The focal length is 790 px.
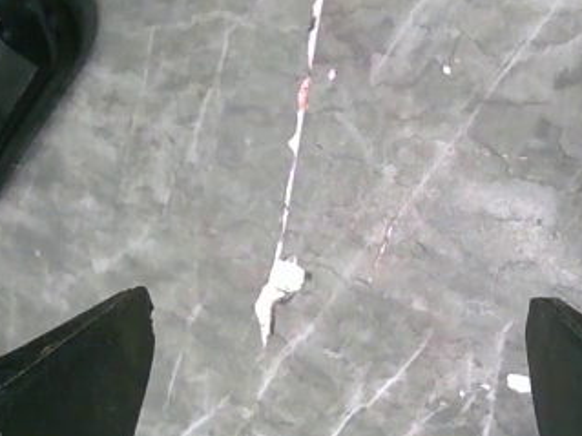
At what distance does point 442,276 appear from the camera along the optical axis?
0.209m

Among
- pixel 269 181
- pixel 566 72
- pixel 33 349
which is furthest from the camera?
pixel 269 181

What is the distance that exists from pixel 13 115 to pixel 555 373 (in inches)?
9.35

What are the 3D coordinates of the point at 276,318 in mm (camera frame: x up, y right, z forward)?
(-32, -4, 254)

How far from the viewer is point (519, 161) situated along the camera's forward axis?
188mm

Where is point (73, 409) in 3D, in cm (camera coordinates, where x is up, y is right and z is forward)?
(-2.7, -3.0, 11.3)

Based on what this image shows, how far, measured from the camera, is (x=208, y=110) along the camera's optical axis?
0.255m

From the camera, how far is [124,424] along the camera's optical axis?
0.135m

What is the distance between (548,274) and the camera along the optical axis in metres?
0.189

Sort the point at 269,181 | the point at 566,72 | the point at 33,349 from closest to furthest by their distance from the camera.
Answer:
the point at 33,349 < the point at 566,72 < the point at 269,181

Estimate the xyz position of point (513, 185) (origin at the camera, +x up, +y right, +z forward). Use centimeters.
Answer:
(0.8, 5.5, 19.0)

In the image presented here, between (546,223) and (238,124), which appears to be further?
(238,124)

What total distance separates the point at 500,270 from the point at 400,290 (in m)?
0.032

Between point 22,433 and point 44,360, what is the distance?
0.040ft

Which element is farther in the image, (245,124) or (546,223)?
(245,124)

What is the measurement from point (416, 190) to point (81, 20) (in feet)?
0.481

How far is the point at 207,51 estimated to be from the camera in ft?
0.820

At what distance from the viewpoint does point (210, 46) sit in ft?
0.814

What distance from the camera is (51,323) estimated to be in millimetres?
342

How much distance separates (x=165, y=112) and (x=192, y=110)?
0.013m

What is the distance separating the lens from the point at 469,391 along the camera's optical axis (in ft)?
0.692

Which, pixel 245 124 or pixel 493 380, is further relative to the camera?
pixel 245 124

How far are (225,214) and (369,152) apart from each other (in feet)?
0.205
